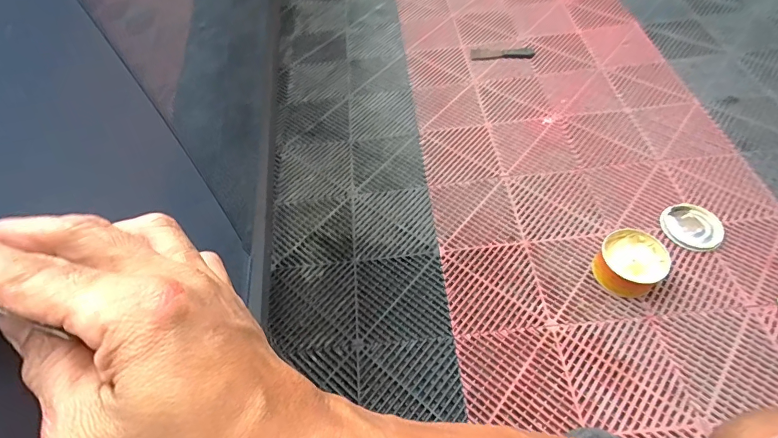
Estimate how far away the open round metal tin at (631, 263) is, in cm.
84.6
